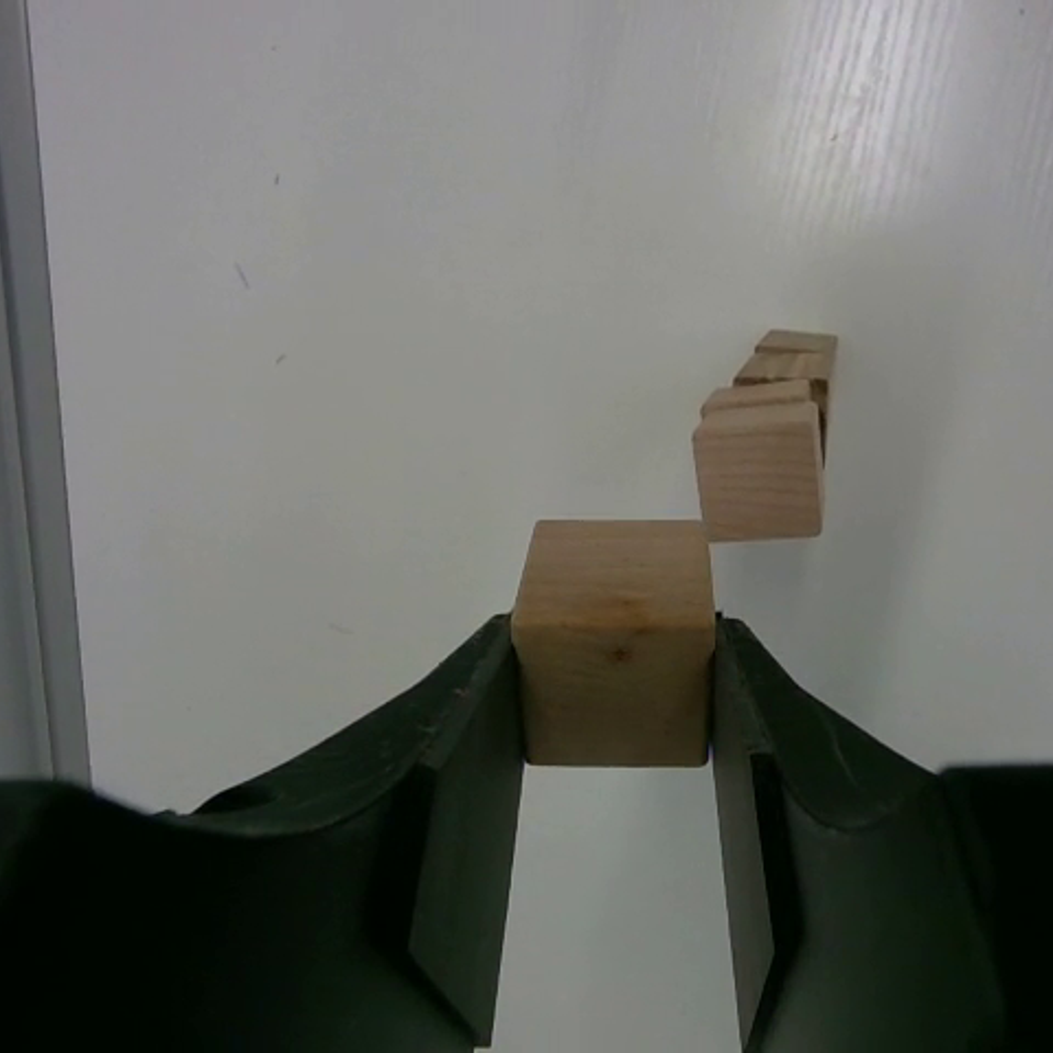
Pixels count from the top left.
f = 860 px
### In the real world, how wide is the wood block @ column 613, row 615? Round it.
I'd estimate 3 centimetres.

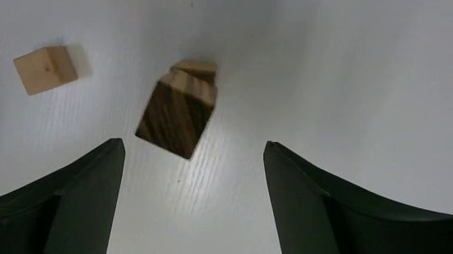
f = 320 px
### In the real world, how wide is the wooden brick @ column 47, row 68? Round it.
I'd estimate 4 centimetres.

